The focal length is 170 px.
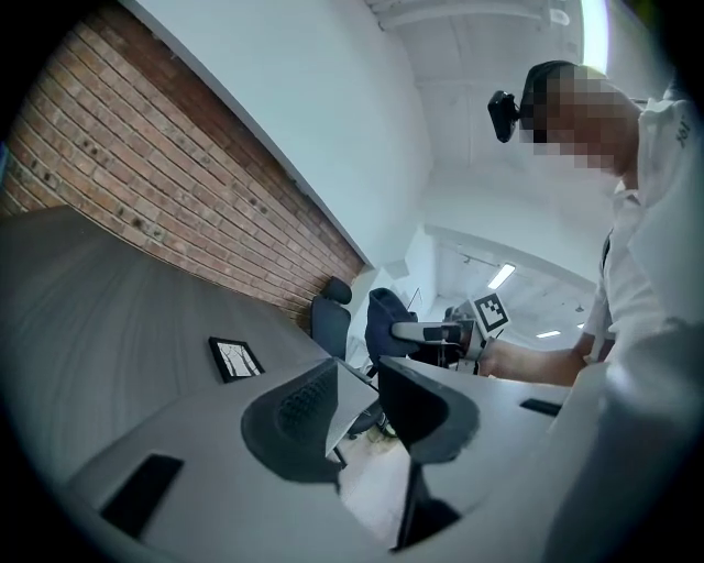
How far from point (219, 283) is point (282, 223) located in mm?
449

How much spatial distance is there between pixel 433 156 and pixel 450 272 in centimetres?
309.2

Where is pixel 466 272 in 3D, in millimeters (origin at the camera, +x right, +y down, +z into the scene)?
(2715, -142, 3594)

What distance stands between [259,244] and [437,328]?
876 mm

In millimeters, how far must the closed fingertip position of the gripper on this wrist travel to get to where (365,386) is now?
617

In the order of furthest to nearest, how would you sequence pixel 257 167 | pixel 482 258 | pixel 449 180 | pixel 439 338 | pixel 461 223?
pixel 482 258, pixel 449 180, pixel 461 223, pixel 257 167, pixel 439 338

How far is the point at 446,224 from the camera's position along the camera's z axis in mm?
1479

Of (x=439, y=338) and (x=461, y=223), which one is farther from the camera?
(x=461, y=223)

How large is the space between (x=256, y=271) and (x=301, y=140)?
2.273 ft

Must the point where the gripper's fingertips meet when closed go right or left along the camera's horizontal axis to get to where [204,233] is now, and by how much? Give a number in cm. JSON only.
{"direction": "left", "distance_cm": 66.1}

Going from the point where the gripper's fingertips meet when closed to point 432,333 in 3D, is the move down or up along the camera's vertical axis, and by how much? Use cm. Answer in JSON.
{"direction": "down", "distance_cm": 2.7}

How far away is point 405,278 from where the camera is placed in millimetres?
2172

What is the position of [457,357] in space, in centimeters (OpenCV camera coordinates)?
(15.6, 12.3, 21.7)

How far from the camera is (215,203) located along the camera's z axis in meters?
0.556

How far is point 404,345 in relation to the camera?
23.2cm

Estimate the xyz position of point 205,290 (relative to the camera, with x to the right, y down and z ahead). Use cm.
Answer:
(-60.4, 5.2, 53.8)

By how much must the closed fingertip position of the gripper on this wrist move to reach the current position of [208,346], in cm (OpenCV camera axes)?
(-35.8, 11.2, 19.5)

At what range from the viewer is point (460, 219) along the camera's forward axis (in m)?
1.429

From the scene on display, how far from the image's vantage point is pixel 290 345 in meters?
0.607

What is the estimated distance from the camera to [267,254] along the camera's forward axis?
0.848m

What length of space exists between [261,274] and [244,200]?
15.60 inches

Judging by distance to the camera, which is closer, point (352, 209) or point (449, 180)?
point (352, 209)

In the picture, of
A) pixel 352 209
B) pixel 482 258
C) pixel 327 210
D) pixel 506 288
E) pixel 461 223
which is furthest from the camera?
pixel 506 288

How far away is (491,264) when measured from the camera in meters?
2.795

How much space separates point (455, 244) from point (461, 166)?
5.505 ft

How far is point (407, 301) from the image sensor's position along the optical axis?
96.66 inches

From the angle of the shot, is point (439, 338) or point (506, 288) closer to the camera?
point (439, 338)
